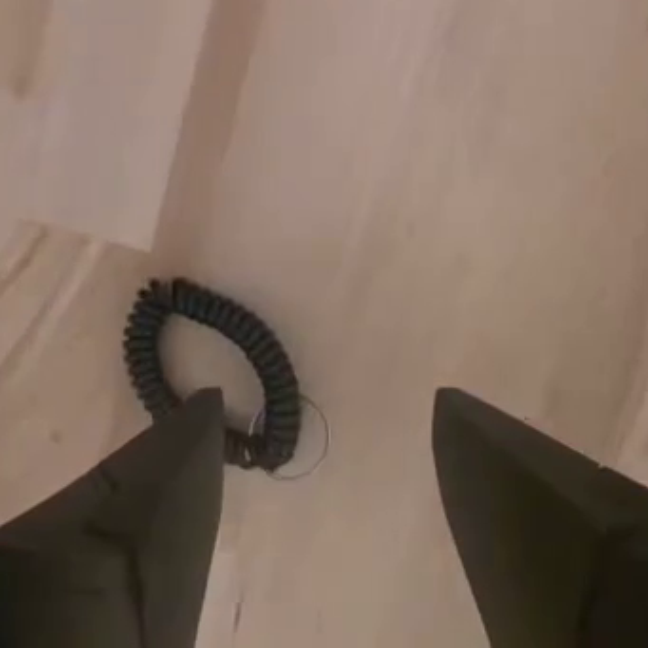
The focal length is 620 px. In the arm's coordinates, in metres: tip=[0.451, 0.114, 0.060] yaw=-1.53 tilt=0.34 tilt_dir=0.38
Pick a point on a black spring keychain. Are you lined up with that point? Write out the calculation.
Black spring keychain: pixel (215, 367)
Going straight down, the gripper lands at: (340, 366)
Error right in the picture ~ -0.035 m
Error up in the picture ~ -0.001 m
Picture right, in the arm's axes = (cos(yaw), sin(yaw)) = (cos(-1.53), sin(-1.53)) = (0.041, -0.999)
Picture up, in the arm's axes = (-sin(yaw), cos(yaw)) = (0.999, 0.041)
Move = error right * picture right + error up * picture up = -0.035 * (0.041, -0.999) + (-0.001) * (0.999, 0.041) = (-0.002, 0.035) m
New position = tip + move = (0.451, 0.114) + (-0.002, 0.035) = (0.449, 0.149) m
Length of the move = sqrt((-0.002)**2 + 0.035**2) = 0.035 m
Lined up (within 0.02 m)? 0.035 >= 0.02, so no
